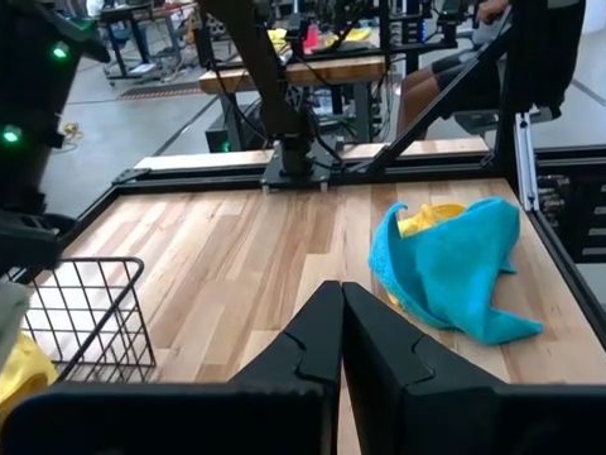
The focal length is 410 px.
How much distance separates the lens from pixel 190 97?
176.44 inches

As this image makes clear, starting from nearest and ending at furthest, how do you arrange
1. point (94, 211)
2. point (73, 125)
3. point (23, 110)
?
1. point (23, 110)
2. point (94, 211)
3. point (73, 125)

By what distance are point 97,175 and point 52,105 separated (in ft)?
10.291

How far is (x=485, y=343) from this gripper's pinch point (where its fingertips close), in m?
0.350

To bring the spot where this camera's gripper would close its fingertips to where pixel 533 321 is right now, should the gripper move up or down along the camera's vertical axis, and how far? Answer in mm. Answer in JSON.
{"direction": "down", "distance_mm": 75}

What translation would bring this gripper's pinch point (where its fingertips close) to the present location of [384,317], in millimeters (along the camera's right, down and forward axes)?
(4, -2, -29)

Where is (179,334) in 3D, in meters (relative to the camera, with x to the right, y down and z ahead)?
(-0.143, 0.124, 0.474)

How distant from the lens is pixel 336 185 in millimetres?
736

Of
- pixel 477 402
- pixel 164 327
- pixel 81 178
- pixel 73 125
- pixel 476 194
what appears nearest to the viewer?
pixel 477 402

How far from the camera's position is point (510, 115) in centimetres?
62.9

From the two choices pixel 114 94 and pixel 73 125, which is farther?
pixel 114 94

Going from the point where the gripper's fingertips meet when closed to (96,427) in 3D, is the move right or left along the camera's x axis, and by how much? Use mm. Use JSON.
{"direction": "left", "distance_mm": 29}

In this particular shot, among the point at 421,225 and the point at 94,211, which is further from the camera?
the point at 94,211

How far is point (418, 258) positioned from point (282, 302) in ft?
0.559

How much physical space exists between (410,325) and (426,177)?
2.192ft

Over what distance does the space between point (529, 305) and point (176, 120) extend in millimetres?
3914

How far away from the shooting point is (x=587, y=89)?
132.64 inches

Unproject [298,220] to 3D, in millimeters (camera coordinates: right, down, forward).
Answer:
(-7, -11, 656)

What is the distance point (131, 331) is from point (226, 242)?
0.195 meters

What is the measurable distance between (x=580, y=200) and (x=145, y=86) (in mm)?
5182

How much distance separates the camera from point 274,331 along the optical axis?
459mm

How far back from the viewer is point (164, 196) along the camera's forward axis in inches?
31.07

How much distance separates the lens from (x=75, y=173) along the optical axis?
3140 millimetres

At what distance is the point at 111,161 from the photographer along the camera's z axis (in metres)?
3.234

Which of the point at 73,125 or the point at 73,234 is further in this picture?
the point at 73,125

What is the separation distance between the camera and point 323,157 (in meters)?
0.764

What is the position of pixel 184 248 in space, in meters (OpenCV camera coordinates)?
(-0.181, 0.032, 0.629)
